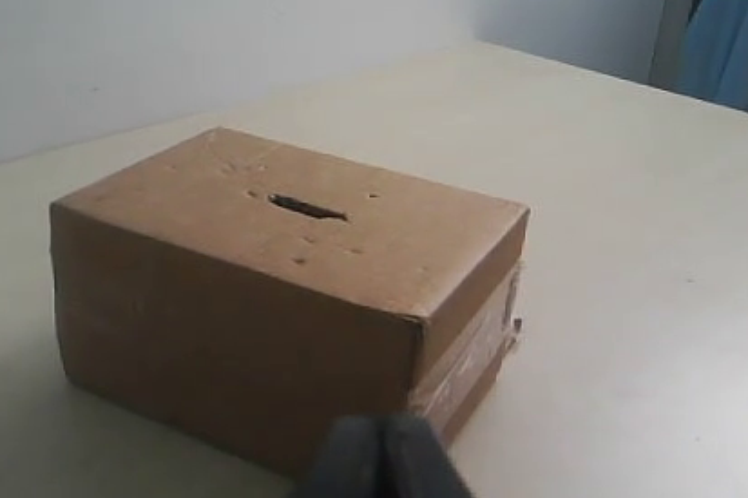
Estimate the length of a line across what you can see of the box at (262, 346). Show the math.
Real size ≈ 16.2 cm
Edges: (235, 453), (312, 153)
Size in pixels = sqrt((312 - 235)^2 + (453 - 153)^2) = 310 px
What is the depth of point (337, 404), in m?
0.377
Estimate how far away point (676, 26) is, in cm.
156.1
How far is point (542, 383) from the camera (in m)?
0.489
